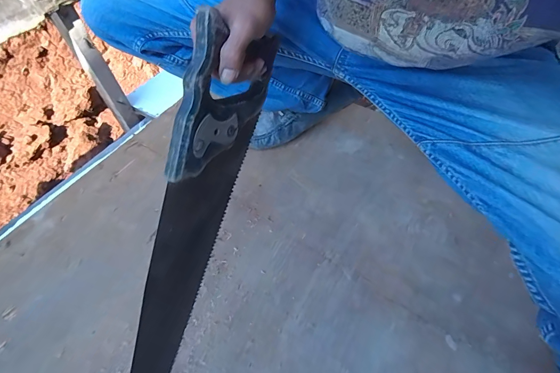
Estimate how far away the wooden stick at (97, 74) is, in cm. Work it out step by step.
Opposite edges: (58, 8), (136, 125)
True span: about 31.9 cm
Span in the image = sqrt((136 - 58)^2 + (125 - 8)^2) = 141 px
Focal length: about 310 px
Distance from the camera = focal length * true span / span in the image = 310 * 31.9 / 141 = 70.1 cm
